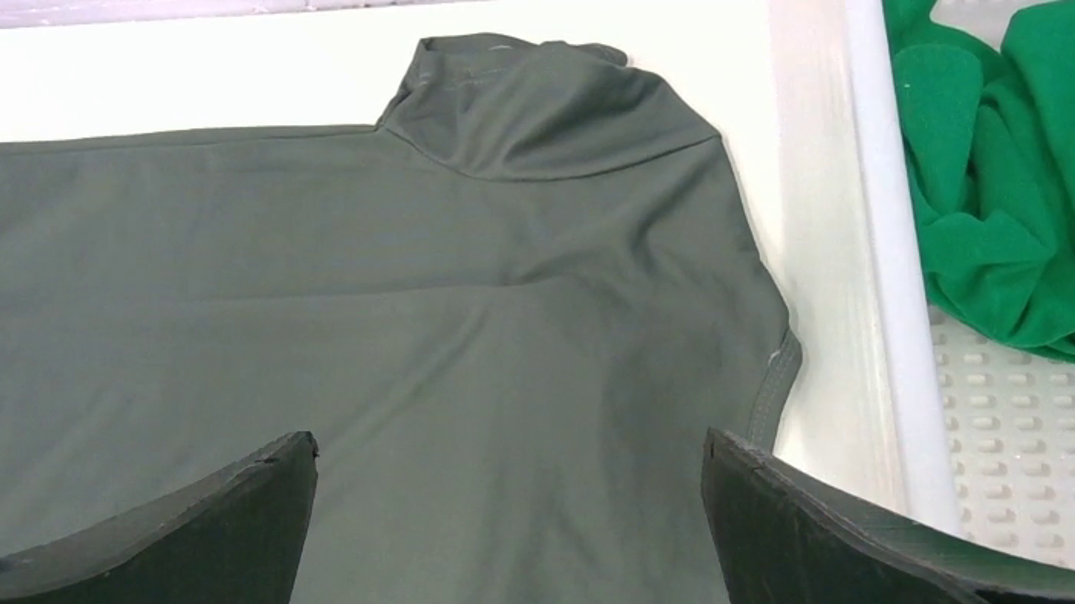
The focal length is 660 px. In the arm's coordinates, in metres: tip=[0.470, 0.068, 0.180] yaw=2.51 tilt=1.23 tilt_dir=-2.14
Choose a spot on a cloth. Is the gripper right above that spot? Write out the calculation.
Cloth: pixel (328, 306)
Spot straight below the gripper: (572, 523)
Gap right in the picture ~ -0.129 m
Gap up in the picture ~ 0.119 m
Picture right, in the arm's axes = (cos(yaw), sin(yaw)) = (cos(2.51), sin(2.51)) = (-0.807, 0.590)
Picture up, in the arm's axes = (-sin(yaw), cos(yaw)) = (-0.590, -0.807)
Move = gap right * picture right + gap up * picture up = -0.129 * (-0.807, 0.590) + 0.119 * (-0.590, -0.807) = (0.034, -0.172) m
Target = tip + move = (0.470, 0.068) + (0.034, -0.172) = (0.504, -0.104) m
Distance to move = sqrt(0.034**2 + (-0.172)**2) = 0.175 m
Lined up (within 0.02 m)? 0.175 >= 0.02, so no
